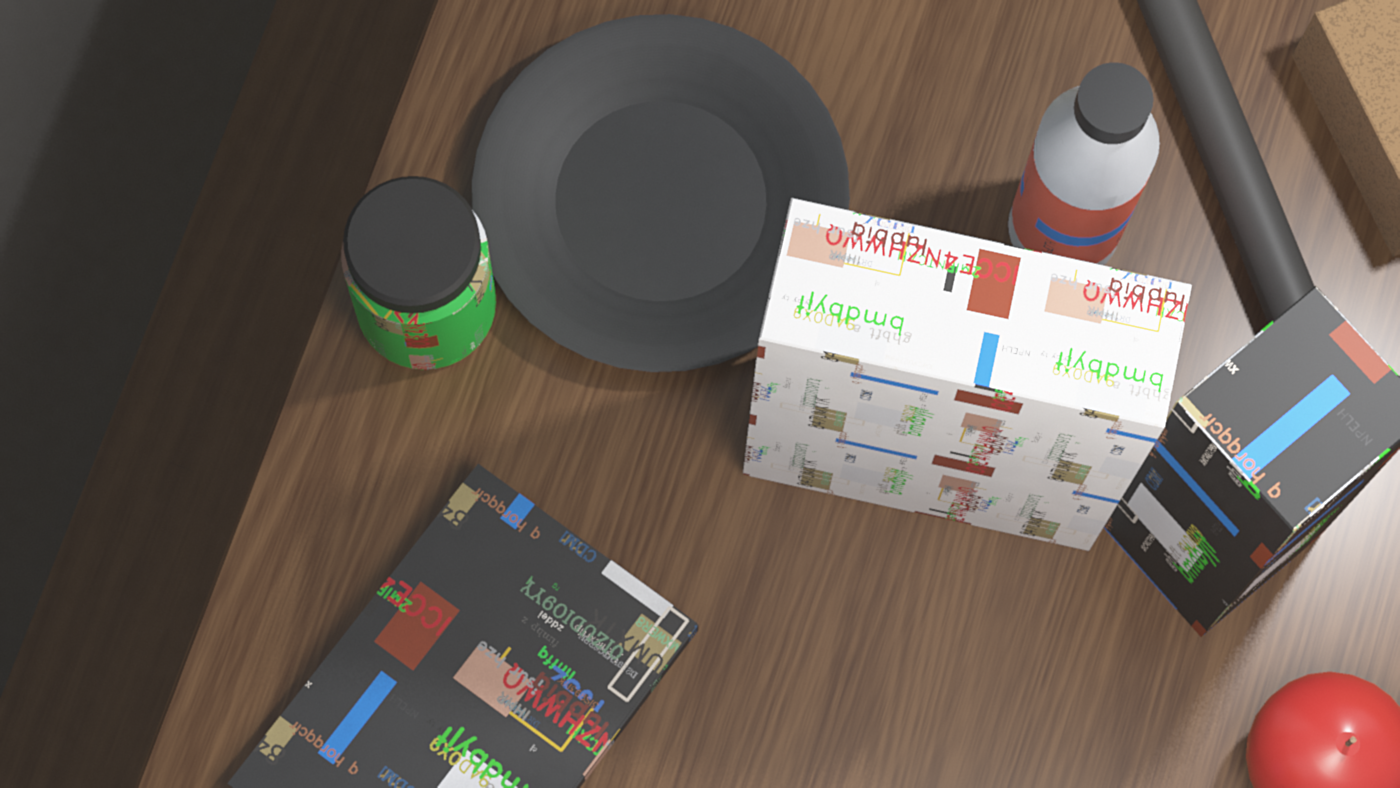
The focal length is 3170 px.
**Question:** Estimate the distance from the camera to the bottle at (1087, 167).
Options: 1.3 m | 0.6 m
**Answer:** 1.3 m

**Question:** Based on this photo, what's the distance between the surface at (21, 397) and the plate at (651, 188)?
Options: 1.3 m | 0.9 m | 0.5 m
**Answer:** 0.5 m

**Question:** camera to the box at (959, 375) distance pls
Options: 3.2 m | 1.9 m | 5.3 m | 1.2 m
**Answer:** 1.2 m

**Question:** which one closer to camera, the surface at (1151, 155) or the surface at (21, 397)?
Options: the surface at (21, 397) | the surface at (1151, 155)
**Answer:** the surface at (1151, 155)

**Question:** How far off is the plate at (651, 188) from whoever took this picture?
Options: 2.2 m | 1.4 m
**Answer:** 1.4 m

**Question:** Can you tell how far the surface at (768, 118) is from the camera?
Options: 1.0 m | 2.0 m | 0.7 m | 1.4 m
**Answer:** 1.4 m

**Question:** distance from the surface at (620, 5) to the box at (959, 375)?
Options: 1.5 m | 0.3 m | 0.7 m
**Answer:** 0.3 m

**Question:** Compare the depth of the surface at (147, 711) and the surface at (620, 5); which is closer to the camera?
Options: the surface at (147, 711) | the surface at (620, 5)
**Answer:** the surface at (620, 5)

